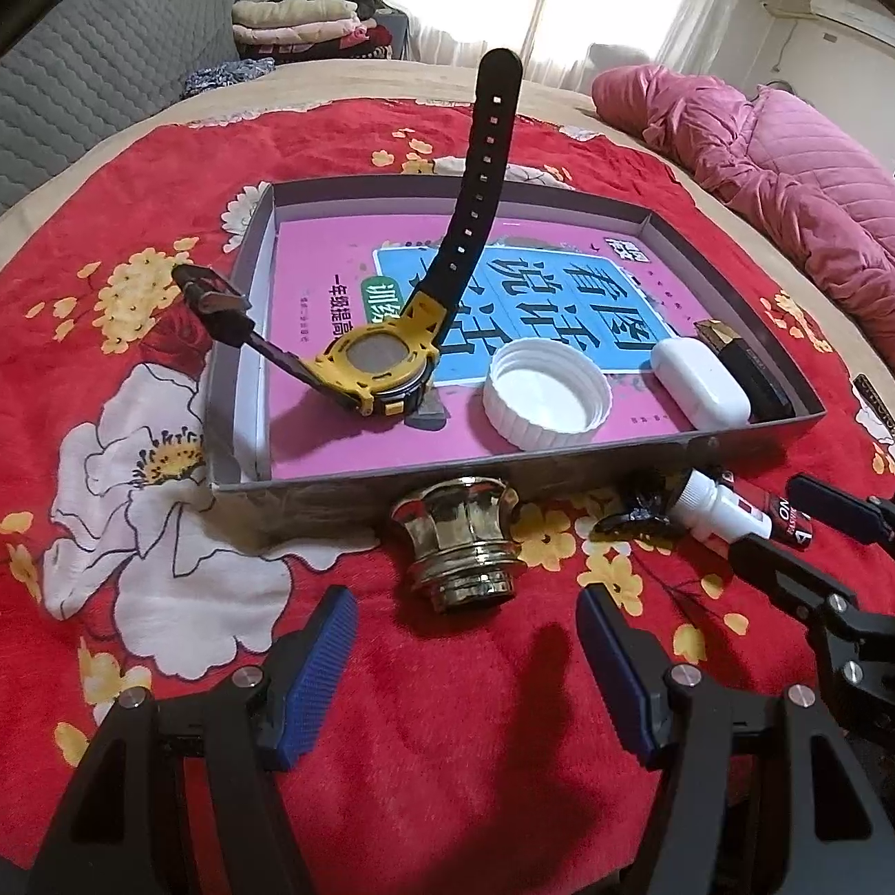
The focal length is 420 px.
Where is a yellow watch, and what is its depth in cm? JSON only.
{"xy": [378, 365], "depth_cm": 14.8}
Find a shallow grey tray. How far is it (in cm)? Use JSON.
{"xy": [403, 485], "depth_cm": 11.9}
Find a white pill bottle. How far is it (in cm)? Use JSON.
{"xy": [723, 507], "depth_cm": 15.4}
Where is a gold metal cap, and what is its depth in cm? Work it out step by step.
Position in the image: (461, 551)
Edge pixels: (447, 480), (469, 606)
Apparent size = √((469 - 447)² + (606 - 480)²) = 128 px
Actual size ≈ 3.7 cm
Depth = focal length × actual size / apparent size = 420 × 3.7 / 128 = 12.1 cm
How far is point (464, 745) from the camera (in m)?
0.108
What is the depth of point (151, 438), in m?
0.124
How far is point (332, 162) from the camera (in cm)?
27.1
